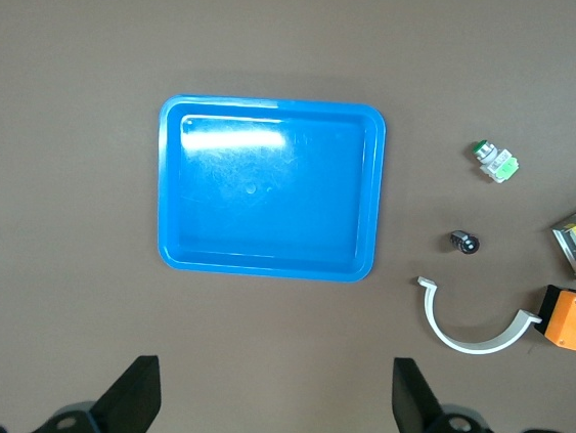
Report the depth value at the point at x=286, y=206. Measure in cm. 62 centimeters
What's the distance from my viewpoint to the point at x=570, y=193, in cm? 59 centimeters
How far do you reckon the point at x=100, y=190 is from the point at x=286, y=206, in cm? 30 centimeters
From where the camera stands, is the point at x=373, y=147 or the point at x=6, y=284 closer? the point at x=373, y=147
